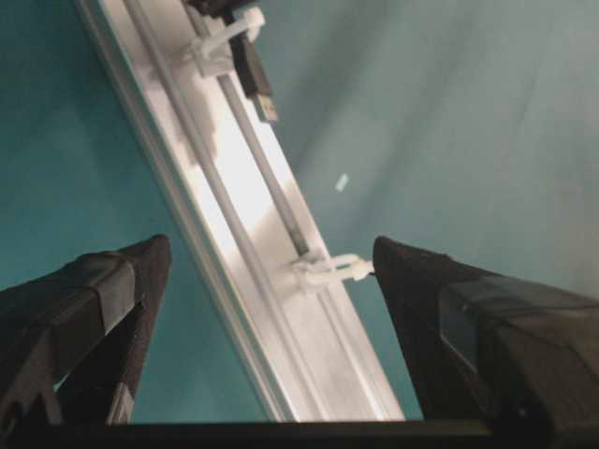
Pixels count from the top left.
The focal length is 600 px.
the depth at the spot at (296, 19)? Round it. Answer: 37cm
Would you say the plug at (255, 80) or the spot at (375, 25) is farther from the camera? Answer: The spot at (375, 25)
Can you tell how far the spot at (406, 202) is from the camera? Round it. Answer: 39cm
